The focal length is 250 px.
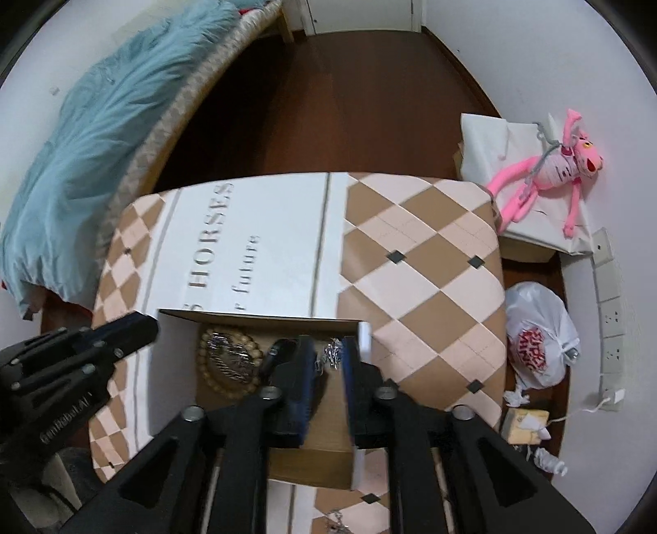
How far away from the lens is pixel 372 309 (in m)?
0.228

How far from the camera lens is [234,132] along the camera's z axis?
985 mm

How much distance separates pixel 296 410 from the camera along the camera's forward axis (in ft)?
0.242

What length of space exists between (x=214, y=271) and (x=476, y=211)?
0.299 meters

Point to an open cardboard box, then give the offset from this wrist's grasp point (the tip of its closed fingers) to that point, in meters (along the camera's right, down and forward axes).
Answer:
[263, 321], offset (-0.048, -0.004, 0.056)

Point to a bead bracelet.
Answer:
[213,371]

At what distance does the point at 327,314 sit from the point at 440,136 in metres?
0.951

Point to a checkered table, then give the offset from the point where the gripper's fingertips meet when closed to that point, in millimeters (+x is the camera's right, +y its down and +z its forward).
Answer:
(414,263), offset (84, -52, 104)

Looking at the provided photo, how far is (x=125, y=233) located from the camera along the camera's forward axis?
0.319 metres

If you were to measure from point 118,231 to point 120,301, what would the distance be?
13.9 cm

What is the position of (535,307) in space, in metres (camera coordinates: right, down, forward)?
(0.530, 0.071, 0.477)

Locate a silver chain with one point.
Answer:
(232, 355)

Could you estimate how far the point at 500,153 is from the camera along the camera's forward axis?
1.741ft

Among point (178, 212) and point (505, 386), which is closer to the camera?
point (178, 212)

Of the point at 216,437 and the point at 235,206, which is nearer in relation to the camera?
the point at 216,437

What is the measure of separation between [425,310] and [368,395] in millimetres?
160

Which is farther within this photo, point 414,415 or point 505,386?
point 505,386

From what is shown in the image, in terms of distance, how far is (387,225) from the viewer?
0.249 m

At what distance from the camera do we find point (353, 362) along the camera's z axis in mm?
97

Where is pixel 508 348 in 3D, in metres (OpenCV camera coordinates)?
(0.457, 0.173, 0.501)

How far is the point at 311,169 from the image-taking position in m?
0.847
